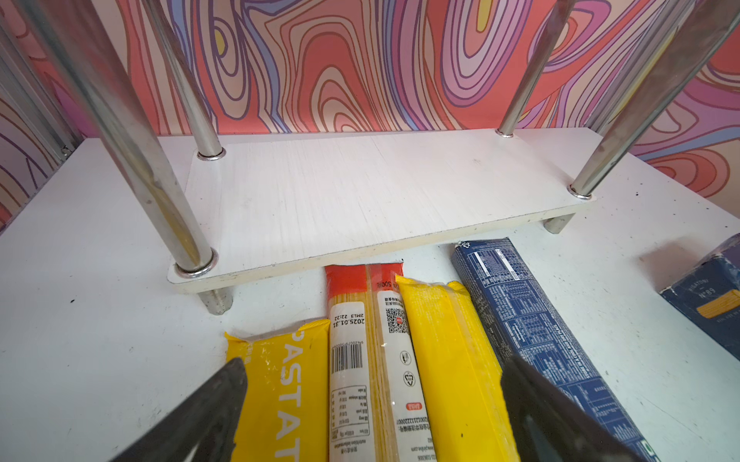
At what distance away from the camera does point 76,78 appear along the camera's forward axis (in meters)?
0.113

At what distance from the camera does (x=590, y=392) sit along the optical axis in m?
0.208

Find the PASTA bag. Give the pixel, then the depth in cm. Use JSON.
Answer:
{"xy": [280, 380], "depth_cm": 19.7}

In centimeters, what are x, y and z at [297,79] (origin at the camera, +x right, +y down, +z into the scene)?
(-14.0, -25.8, 48.8)

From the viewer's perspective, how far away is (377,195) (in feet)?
0.992

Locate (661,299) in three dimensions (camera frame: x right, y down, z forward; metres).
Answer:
(0.371, 0.089, 0.332)

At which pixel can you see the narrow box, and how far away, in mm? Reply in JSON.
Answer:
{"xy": [528, 320], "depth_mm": 247}

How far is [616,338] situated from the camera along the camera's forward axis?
0.285 m

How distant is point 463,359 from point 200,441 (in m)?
0.203

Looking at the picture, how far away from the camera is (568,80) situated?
2.127 ft

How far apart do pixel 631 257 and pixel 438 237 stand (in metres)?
0.325

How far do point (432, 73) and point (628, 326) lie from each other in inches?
20.08

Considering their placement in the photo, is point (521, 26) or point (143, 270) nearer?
point (143, 270)

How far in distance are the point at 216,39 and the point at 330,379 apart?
505 millimetres

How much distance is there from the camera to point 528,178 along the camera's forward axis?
0.367 m

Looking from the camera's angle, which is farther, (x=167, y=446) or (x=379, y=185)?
(x=379, y=185)

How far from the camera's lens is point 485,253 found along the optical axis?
0.982 ft

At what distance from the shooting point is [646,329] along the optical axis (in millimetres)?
298

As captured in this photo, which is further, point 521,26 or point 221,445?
point 521,26
